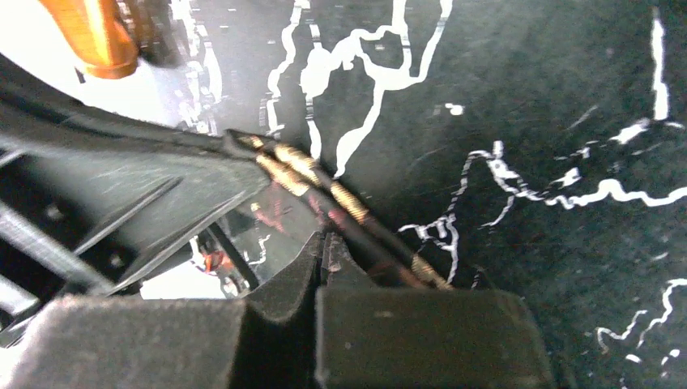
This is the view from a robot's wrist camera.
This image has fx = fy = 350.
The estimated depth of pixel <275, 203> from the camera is 17.9 cm.
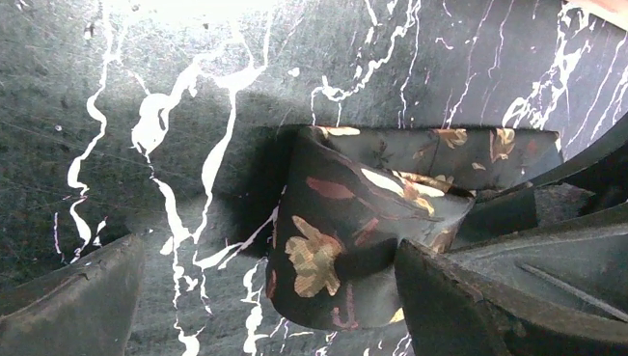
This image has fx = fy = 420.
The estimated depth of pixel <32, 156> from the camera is 11.8 cm.
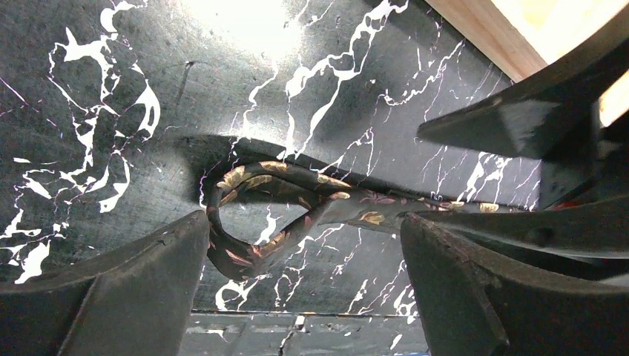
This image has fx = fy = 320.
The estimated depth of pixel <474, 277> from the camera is 8.4 cm.
